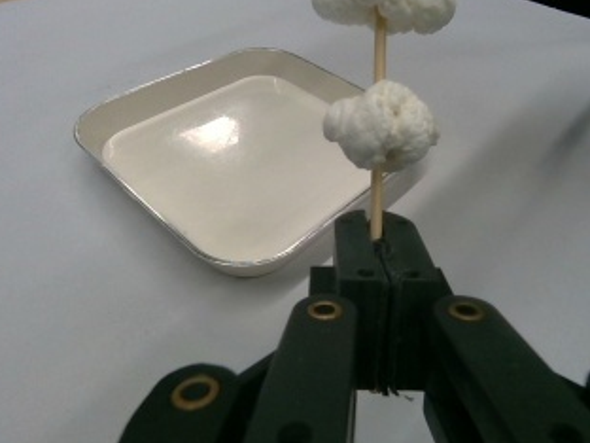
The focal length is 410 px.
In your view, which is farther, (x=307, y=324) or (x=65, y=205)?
(x=65, y=205)

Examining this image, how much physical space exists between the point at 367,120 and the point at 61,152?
0.210m

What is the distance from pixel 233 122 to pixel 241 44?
0.111 meters

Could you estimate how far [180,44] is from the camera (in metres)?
0.330

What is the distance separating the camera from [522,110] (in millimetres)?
281

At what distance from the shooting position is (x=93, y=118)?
23.3 cm

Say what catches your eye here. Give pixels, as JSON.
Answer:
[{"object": "thin wooden skewer", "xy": [379, 197]}]

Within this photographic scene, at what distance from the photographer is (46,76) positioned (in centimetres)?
29.1

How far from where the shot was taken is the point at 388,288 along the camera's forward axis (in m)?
0.081

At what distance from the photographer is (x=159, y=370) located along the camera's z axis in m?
0.155

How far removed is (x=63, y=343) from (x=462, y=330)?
0.153m

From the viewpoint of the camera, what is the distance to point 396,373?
0.079 m

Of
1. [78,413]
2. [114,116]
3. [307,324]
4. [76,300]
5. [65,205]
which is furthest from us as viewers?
[114,116]

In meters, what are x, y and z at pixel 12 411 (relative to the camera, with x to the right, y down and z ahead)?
(-0.095, 0.064, 0.146)

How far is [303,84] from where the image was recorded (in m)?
0.283

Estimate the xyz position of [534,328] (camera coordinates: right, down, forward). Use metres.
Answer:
(0.102, 0.045, 0.166)

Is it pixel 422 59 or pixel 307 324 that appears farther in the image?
pixel 422 59

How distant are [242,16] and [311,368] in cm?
37.8
